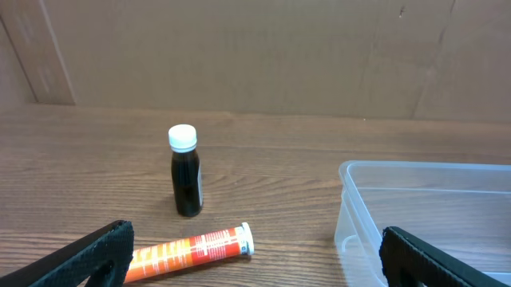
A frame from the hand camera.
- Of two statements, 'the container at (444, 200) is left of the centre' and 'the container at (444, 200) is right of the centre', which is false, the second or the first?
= the first
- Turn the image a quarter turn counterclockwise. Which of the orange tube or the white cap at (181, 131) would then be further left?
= the white cap
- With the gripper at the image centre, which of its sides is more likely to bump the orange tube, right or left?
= left
